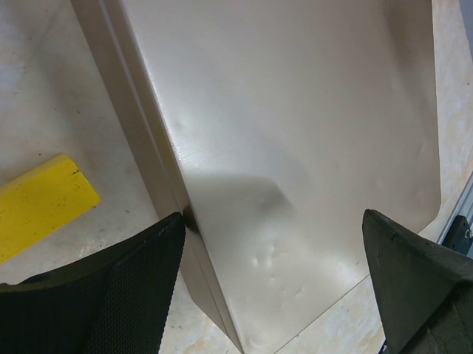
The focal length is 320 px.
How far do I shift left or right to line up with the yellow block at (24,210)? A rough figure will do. Left 0.11 m.
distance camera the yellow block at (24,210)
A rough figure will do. 0.13 m.
